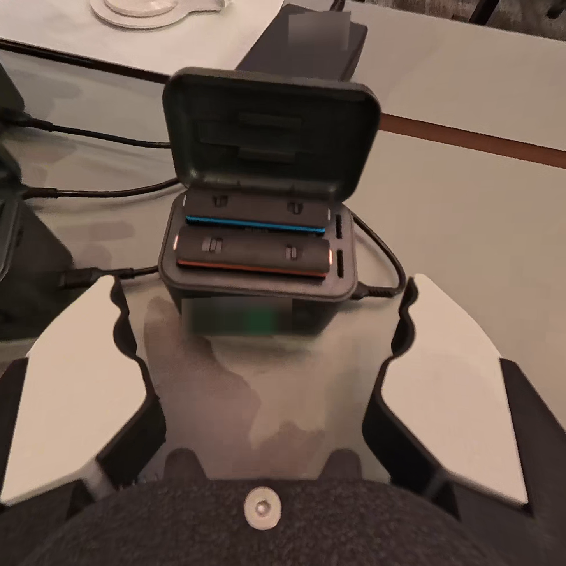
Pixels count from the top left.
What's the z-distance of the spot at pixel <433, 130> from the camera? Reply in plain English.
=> Close to 243 mm.
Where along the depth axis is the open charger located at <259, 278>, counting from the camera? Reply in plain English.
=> The camera is 117 mm from the open charger located at <259, 278>.
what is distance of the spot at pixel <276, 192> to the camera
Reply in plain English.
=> Roughly 137 mm.
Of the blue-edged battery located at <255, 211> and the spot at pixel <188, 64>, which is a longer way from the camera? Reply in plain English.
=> Farther: the spot at pixel <188, 64>
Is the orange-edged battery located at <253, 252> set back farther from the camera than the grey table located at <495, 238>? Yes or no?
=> No
